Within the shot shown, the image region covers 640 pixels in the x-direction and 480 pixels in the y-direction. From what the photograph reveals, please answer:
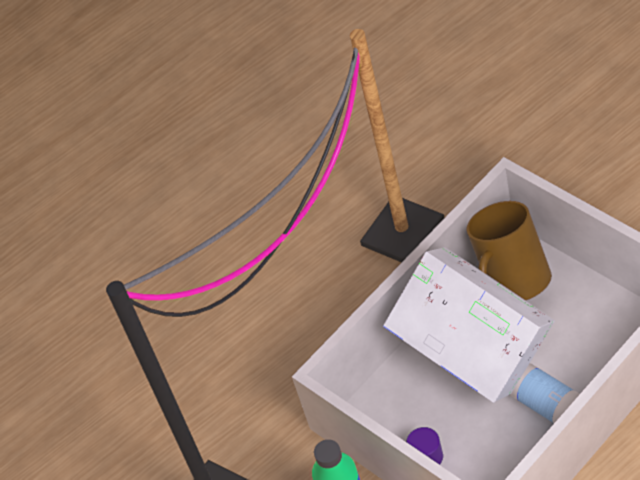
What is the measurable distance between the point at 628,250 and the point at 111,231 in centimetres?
71.5

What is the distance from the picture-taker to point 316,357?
2136mm

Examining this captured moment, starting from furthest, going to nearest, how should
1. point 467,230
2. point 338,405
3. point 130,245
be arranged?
1. point 130,245
2. point 467,230
3. point 338,405

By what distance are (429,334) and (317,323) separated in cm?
22.7

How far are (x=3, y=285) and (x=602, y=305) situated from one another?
0.80 m

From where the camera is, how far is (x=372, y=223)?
2377 millimetres

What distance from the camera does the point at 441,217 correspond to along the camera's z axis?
2363 millimetres

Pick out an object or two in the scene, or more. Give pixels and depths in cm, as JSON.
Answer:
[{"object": "mug", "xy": [510, 248], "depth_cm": 219.7}, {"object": "cylinder", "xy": [426, 443], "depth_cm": 213.0}]

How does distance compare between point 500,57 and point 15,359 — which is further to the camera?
point 500,57

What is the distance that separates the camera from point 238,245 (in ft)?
7.91

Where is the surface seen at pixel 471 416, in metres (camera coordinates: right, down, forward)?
(0.183, 0.214, 2.186)

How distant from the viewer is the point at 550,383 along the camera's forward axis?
2.14m

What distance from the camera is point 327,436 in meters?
2.19

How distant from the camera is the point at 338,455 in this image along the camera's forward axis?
2015mm

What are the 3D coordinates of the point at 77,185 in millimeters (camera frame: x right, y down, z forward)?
(-339, -76, 2525)

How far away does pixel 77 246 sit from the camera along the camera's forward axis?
8.068 ft

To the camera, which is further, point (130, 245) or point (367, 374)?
point (130, 245)
